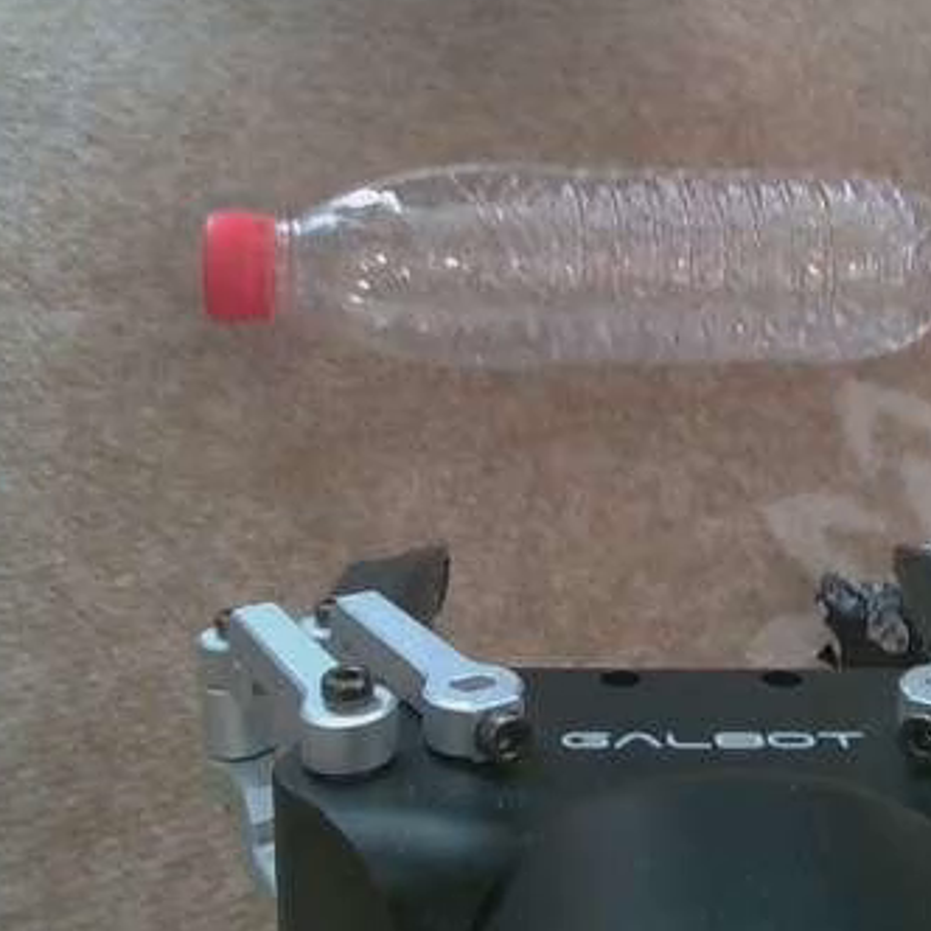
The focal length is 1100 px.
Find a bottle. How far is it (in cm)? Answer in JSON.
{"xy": [579, 264], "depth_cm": 32.4}
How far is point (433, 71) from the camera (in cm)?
44.3
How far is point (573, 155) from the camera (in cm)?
42.8
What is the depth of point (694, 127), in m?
0.453
